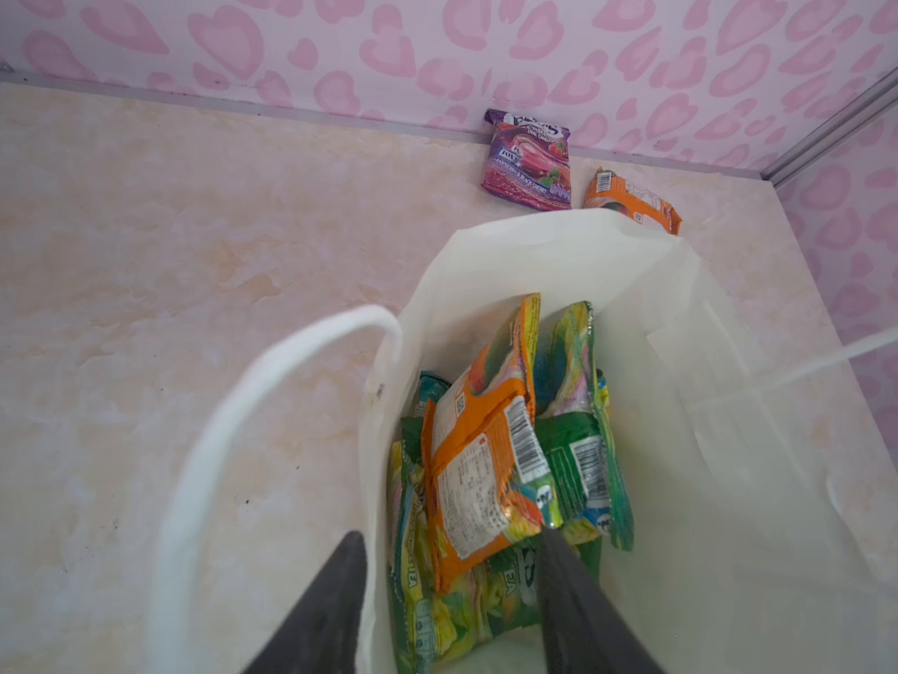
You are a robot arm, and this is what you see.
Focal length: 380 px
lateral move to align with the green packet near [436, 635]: Left by 0.009 metres
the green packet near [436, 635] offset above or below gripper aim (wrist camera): Down by 0.170 metres
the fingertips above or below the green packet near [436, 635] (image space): Above
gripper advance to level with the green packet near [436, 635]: 0.067 metres
